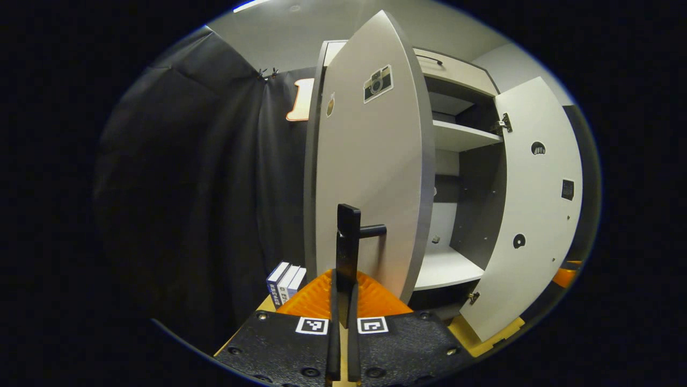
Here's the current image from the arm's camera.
Is pixel x=346, y=274 less than 160 millimeters away from where the picture was taken? True or false?
true
Is the cabinet at x=456, y=136 less than 170 millimeters away from where the picture was taken? True or false?
false
Is pixel x=461, y=259 less than 230 millimeters away from where the picture was taken? True or false?
false
Is pixel x=215, y=282 less than 990 millimeters away from where the picture was taken? True or false?
true
Is pixel x=292, y=84 less than 350 millimeters away from where the picture was taken? True or false?
false
Is pixel x=349, y=223 less than 270 millimeters away from where the picture was taken? True or false?
true
